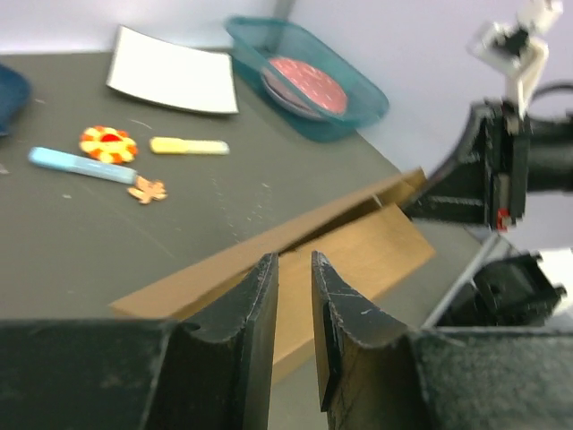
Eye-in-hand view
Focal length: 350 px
Pushing the blue tube from its right side in the image, would it travel toward the edge or the middle of the photo?
Answer:
The edge.
Nudging the blue tube so it sits further from the image's vertical centre line means moving it which way, left or right?
Answer:
Left.
